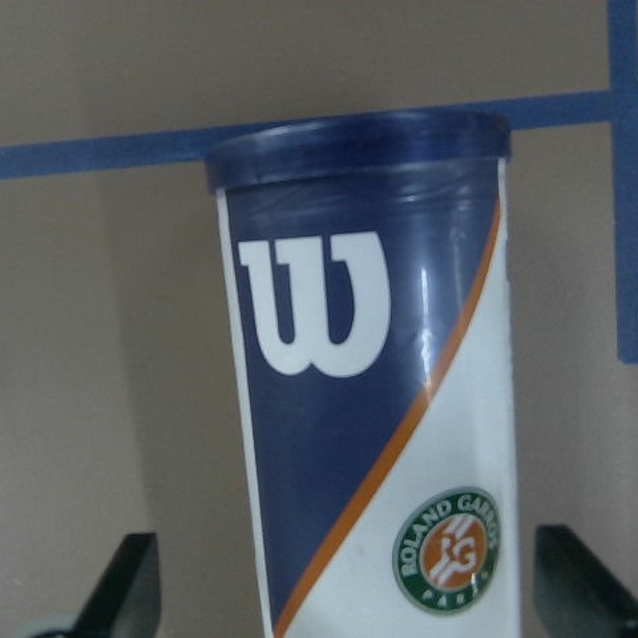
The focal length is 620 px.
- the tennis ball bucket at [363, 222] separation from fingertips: 8.4 centimeters.
